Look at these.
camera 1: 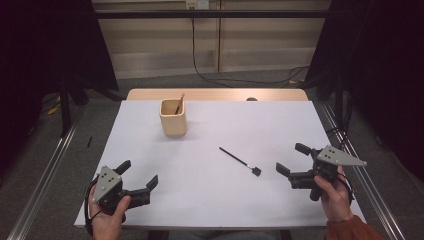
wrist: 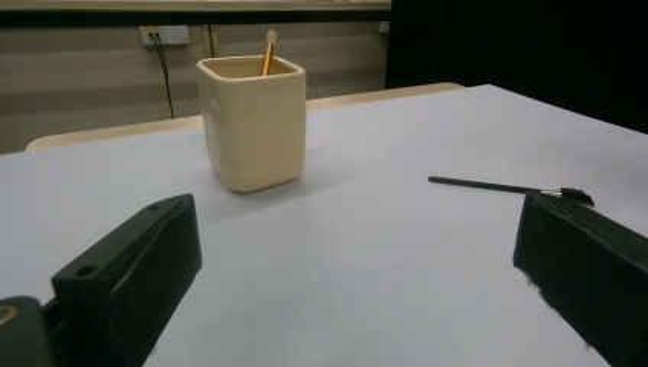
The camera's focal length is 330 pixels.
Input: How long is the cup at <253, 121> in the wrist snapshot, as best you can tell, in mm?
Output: 137 mm
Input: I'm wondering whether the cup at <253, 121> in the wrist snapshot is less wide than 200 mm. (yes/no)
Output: yes
